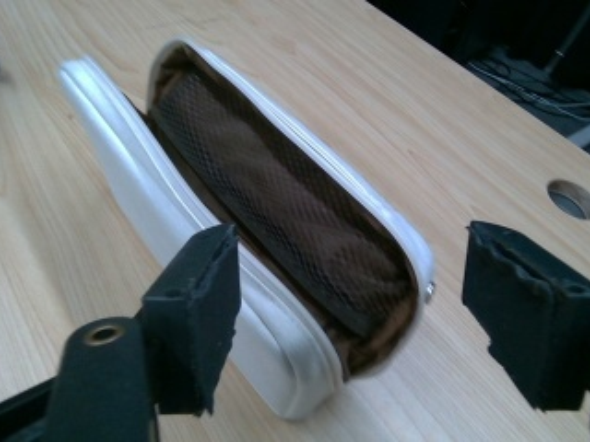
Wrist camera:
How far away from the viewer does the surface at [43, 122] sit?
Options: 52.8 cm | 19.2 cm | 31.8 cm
31.8 cm

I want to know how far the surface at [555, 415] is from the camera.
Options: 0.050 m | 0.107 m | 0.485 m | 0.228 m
0.228 m

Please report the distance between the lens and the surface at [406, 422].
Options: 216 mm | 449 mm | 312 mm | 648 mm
216 mm

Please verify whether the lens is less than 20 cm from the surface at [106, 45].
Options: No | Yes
No

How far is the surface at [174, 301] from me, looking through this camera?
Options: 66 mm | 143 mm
66 mm

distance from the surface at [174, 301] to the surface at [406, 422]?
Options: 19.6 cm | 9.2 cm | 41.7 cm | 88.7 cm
19.6 cm

